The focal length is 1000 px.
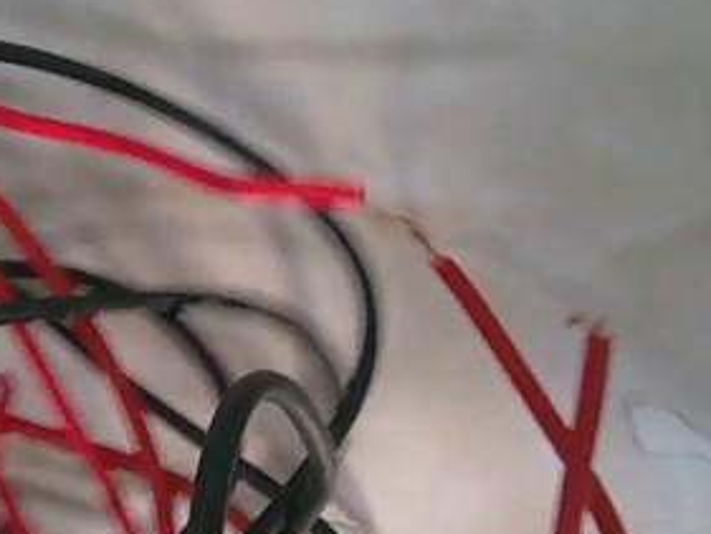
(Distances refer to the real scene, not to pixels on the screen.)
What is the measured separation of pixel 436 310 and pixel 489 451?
23 millimetres

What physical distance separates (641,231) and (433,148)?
0.103 feet

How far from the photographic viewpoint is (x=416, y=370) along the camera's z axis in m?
0.16

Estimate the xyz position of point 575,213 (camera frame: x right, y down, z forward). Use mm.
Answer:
(31, -7, 150)

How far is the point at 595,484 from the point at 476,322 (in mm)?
29

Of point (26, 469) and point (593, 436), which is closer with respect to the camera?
point (593, 436)

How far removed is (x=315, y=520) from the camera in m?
0.15

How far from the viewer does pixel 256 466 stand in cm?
15.9

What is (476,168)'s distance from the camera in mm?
152

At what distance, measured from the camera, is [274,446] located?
0.16 meters

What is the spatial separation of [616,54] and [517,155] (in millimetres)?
18

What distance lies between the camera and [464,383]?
0.15m

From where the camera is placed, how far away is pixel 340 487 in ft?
0.52

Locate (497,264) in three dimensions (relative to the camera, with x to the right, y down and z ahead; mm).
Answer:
(20, 0, 153)

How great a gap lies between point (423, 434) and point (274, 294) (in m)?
0.03

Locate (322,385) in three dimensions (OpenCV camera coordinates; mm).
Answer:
(-5, 19, 159)

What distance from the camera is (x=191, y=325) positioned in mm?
163

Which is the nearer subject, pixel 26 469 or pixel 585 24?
pixel 585 24

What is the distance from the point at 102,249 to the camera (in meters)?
0.17

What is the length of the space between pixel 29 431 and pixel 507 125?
9.5cm
